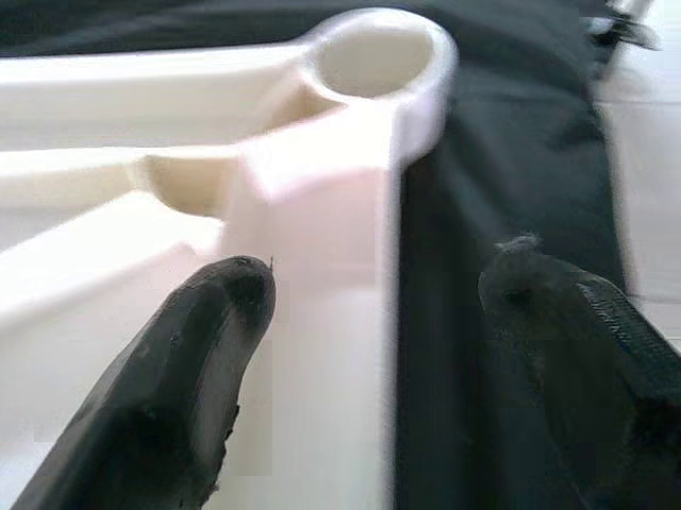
Can you tell how far point <623, 384> is from the camera?
[A] 0.060 meters
[B] 0.525 meters
[C] 0.255 meters
[D] 0.124 meters
A
Given point <534, 167> and point <202, 363>, return the one closer to the camera.
[A] point <534, 167>
[B] point <202, 363>
B
How much distance separates the camera from point <509, 151>?
[A] 0.110 meters
[B] 0.199 meters
B
Could you tell me how far apart point <509, 151> and point <571, 342> really are?
[A] 0.147 meters
[B] 0.093 meters
[C] 0.370 meters
[D] 0.233 meters
A
Say the depth of point <571, 342>.
[A] 0.141 meters
[B] 0.100 meters
[C] 0.071 meters
[D] 0.050 meters
C
I'd like the distance from the camera to point <602, 197>.
[A] 0.184 meters
[B] 0.119 meters
A
From where this photo was taken, how far away is point <487, 140>?
[A] 1.101 meters
[B] 0.627 meters
[C] 0.204 meters
[D] 0.357 meters
C
